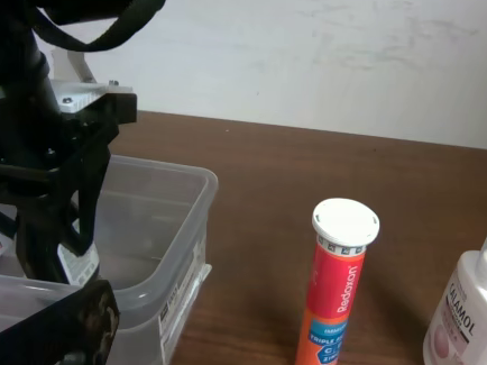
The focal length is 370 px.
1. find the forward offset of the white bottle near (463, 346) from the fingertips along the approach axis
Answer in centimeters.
8.2 centimetres
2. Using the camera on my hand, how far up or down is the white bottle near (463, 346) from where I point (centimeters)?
11.8 centimetres down
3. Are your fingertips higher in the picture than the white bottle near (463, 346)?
yes
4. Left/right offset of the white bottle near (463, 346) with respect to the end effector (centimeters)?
10.3 centimetres to the right
